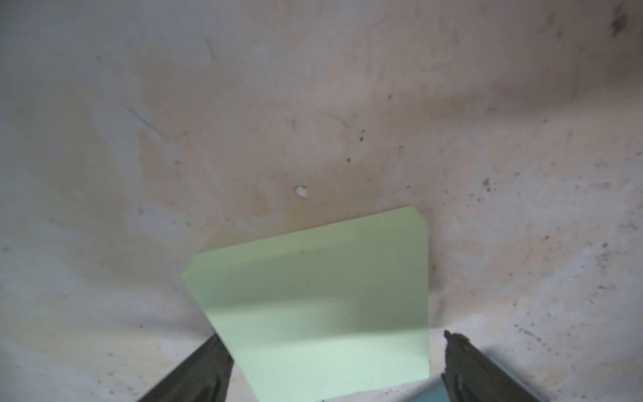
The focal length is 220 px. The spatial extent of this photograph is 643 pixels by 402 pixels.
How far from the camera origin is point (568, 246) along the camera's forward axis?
8.3cm

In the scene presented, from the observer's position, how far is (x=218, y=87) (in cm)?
5.6

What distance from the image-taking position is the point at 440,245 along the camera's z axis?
8.0 cm

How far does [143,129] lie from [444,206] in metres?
0.09

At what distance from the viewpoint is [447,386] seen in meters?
0.09

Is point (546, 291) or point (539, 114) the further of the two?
point (546, 291)

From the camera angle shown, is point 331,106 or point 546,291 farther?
point 546,291

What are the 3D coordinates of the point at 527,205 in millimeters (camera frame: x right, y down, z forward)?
(66, -2, 75)

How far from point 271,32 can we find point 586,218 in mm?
114

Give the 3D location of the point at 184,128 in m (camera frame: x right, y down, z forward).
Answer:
(-0.039, -0.021, 0.060)

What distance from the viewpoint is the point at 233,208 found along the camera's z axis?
7.0cm

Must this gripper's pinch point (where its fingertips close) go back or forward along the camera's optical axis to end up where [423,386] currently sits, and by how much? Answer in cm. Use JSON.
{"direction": "forward", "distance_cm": 2.3}

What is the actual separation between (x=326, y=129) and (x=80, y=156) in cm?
6.8

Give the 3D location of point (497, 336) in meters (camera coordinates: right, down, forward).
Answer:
(0.077, 0.053, 0.103)

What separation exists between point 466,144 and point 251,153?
62mm

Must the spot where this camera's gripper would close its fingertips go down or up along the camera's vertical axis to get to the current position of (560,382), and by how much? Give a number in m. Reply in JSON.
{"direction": "down", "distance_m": 0.037}

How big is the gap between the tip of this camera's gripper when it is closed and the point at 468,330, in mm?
62

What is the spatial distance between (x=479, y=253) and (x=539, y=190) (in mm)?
27

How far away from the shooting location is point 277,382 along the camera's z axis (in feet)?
0.29

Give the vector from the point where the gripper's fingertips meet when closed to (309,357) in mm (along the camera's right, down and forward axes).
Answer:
(-7, 0, -12)

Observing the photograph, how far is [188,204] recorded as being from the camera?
6.9 cm

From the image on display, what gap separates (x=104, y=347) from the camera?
0.308ft

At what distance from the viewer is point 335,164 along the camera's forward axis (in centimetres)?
6.6

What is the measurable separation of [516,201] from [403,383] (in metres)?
0.08
